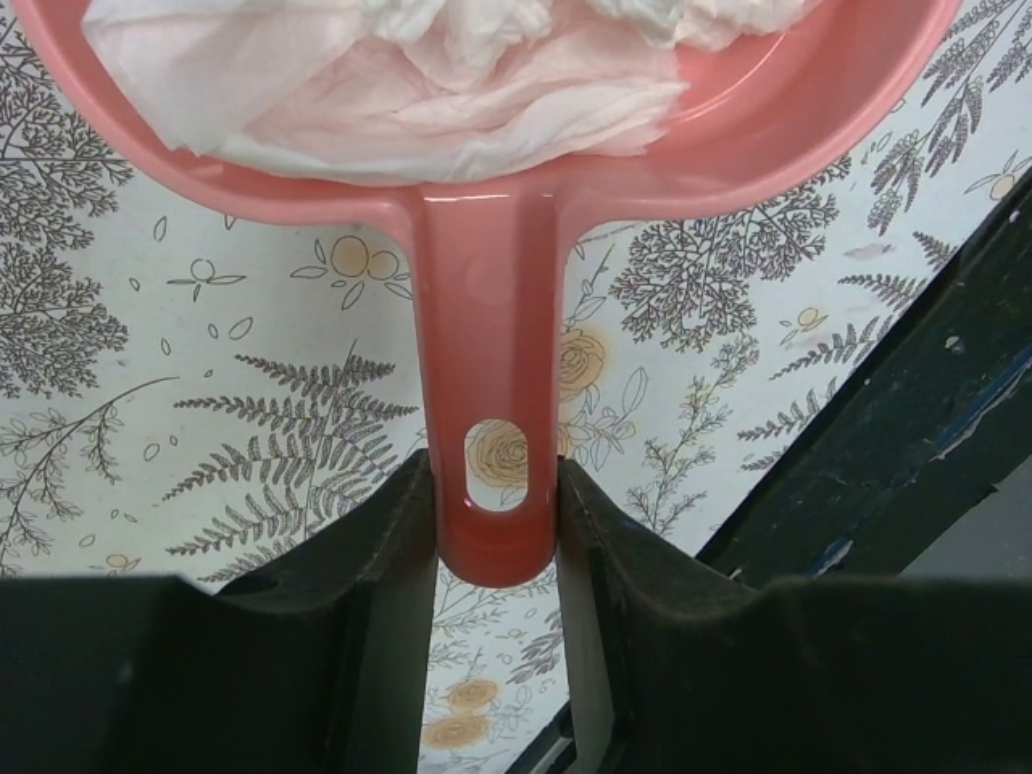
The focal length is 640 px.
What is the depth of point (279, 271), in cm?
18.4
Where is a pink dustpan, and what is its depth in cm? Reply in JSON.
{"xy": [776, 105], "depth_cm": 10.5}
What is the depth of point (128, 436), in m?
0.207
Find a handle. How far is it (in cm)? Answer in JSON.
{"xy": [489, 265], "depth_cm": 10.9}
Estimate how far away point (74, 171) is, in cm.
15.8
